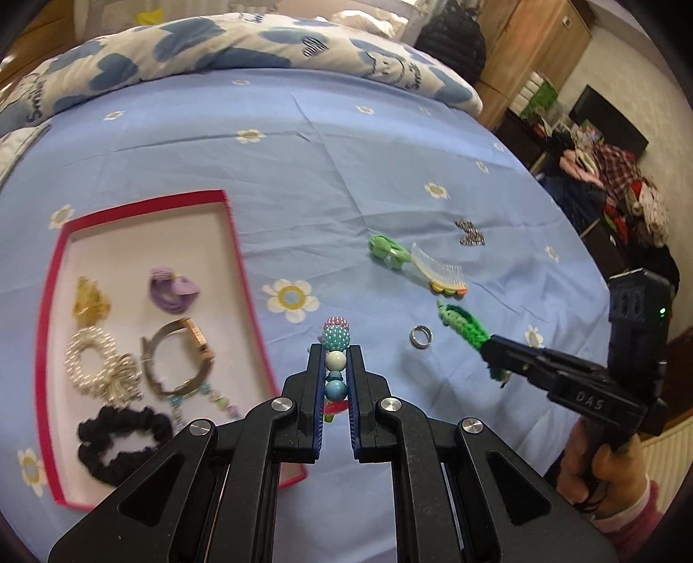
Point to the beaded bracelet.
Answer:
(336, 347)

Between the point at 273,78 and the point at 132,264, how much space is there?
25.45 inches

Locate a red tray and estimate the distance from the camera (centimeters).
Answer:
[209, 289], 22.7 centimeters

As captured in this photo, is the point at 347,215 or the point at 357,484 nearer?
the point at 357,484

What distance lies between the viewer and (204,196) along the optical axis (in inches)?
10.35

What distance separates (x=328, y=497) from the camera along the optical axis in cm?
15.4

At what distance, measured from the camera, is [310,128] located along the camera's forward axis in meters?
0.433

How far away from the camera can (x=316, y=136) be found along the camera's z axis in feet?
1.381

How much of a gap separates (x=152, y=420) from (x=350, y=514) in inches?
6.33

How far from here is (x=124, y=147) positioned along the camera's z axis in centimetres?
29.4

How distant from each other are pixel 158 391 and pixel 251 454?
162 millimetres

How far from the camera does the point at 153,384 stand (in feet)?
0.539

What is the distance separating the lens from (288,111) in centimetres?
45.4

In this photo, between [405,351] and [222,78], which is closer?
[405,351]

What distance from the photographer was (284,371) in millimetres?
206

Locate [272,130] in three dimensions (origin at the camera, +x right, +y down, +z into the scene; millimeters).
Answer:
(-106, -268, 399)

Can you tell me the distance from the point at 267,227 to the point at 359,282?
11.8 centimetres

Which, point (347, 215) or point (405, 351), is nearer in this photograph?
point (405, 351)

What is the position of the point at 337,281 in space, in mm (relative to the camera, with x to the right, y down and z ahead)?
(3, -4, 271)
